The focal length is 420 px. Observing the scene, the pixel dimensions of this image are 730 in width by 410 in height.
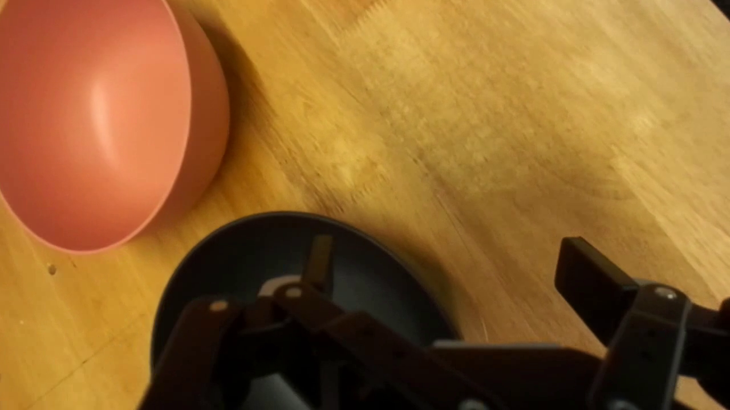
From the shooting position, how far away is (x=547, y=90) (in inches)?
8.47

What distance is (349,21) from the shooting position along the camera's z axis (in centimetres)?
24.7

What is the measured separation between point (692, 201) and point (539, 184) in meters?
0.067

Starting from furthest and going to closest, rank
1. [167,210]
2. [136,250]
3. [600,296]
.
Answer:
[136,250]
[167,210]
[600,296]

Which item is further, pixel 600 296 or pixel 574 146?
pixel 574 146

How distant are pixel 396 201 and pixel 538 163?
7.9cm

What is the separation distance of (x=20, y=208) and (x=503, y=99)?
294 millimetres

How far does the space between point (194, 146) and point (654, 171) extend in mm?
233

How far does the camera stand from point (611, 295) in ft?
0.416

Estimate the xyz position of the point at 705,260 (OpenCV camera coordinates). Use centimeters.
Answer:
(16.0, 2.5, 19.8)

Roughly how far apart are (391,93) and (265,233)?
109mm

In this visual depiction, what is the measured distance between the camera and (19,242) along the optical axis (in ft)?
1.205

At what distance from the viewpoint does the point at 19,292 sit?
1.221ft

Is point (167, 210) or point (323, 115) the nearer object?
point (167, 210)

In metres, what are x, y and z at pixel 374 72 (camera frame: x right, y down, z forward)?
(0.005, -0.078, 0.244)

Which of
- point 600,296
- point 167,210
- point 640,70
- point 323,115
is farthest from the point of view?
point 323,115

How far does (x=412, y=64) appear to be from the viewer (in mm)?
236

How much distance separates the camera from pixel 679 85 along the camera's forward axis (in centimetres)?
19.8

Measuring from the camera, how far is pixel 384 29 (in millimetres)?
240

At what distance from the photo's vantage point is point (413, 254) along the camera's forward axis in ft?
0.802

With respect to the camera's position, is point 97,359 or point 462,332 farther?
point 97,359

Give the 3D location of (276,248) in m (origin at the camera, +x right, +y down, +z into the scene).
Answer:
(-0.053, 0.025, 0.248)

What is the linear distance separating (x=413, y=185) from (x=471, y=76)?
2.65 inches
